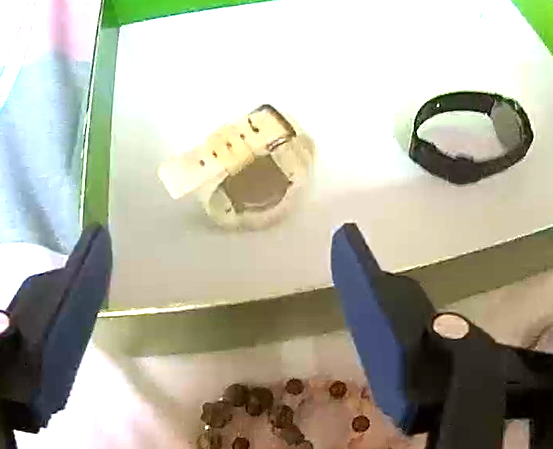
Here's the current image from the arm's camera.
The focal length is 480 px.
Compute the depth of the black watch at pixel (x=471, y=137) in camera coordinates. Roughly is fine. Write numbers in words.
twenty-seven centimetres

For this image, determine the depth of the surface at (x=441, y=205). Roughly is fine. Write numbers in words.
twenty-six centimetres

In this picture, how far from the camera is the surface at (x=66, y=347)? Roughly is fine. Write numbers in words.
eight centimetres

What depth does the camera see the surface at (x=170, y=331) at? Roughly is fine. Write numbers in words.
eighteen centimetres

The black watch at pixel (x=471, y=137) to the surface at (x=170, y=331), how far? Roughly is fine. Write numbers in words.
twenty centimetres

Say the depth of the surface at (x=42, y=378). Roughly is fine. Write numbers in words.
seven centimetres

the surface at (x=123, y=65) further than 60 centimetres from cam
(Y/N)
N

